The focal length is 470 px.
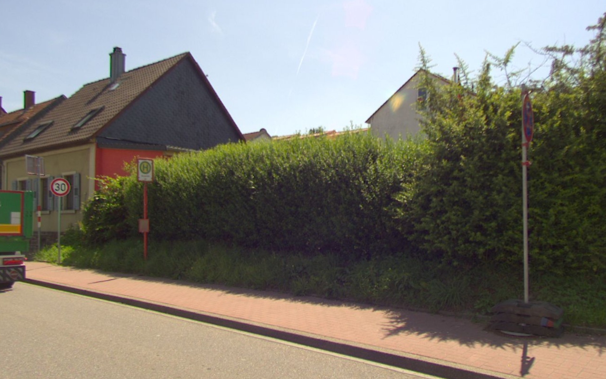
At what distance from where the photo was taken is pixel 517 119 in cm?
697

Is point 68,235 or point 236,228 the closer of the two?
point 236,228

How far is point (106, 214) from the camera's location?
1553 cm

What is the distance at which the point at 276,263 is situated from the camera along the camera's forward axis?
9714 mm

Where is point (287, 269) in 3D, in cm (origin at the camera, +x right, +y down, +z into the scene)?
(-31, 153, 927)

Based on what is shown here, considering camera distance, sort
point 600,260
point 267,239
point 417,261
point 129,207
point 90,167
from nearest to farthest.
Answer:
point 600,260, point 417,261, point 267,239, point 129,207, point 90,167

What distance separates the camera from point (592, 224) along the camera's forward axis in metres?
6.44

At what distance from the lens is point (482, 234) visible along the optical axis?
6.82m

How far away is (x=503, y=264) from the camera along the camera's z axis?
7.19 m

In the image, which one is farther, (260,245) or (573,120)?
(260,245)

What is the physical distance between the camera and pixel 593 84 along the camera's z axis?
6.83 m

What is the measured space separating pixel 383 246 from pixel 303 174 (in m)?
2.32

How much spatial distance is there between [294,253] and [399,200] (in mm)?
2770

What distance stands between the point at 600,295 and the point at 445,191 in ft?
8.17

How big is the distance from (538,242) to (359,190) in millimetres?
3418

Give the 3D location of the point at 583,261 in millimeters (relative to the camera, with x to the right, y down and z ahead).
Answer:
(3972, 993, 6636)

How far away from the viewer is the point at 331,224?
30.6 feet

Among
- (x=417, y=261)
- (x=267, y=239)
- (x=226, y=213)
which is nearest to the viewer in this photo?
(x=417, y=261)

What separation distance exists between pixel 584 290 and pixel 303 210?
5.17 meters

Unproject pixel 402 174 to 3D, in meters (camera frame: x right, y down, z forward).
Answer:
(1.76, -0.25, 8.39)

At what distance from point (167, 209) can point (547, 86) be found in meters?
9.53

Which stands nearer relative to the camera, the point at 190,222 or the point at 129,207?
the point at 190,222

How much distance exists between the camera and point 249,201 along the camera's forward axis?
36.0ft
